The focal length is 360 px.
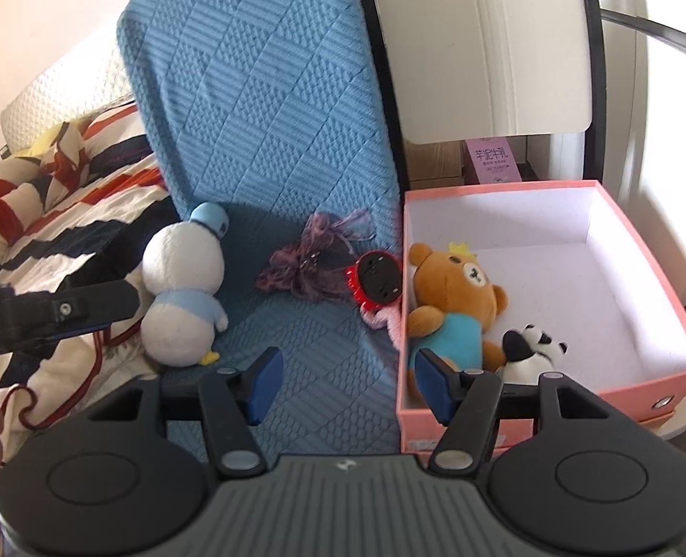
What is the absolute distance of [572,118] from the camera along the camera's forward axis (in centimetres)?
39.8

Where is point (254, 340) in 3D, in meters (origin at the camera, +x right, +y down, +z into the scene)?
(-0.131, 0.092, 0.514)

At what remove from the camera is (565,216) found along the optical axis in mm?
460

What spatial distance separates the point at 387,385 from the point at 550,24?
20.15 inches

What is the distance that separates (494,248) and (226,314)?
17.31 inches

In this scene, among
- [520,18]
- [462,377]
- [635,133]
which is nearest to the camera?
[462,377]

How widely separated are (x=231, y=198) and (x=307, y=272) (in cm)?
16.5

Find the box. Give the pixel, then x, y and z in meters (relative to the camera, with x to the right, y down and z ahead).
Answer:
[645, 372], at (0.357, 0.116, 0.301)

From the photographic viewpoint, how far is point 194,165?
48.7 centimetres

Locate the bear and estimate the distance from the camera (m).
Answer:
(455,299), 0.369 m

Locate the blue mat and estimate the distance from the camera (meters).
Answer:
(303, 387), 0.429 meters

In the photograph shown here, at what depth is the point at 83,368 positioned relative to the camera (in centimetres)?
36.4

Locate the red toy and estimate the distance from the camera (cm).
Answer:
(376, 279), 44.6 cm

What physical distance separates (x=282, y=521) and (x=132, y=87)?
0.561 meters

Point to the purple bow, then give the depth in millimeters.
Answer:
[313, 259], 540 millimeters

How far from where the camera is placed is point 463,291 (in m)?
0.372

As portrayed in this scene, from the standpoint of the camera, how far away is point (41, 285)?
46.2cm

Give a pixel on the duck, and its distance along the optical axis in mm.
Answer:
(180, 284), 462 mm

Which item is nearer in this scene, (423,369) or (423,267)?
(423,369)

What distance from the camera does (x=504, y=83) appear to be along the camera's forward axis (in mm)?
390

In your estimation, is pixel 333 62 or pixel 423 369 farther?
pixel 333 62

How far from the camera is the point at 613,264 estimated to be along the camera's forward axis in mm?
389

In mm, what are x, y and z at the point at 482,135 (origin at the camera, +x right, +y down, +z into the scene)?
(194, -197, 442)
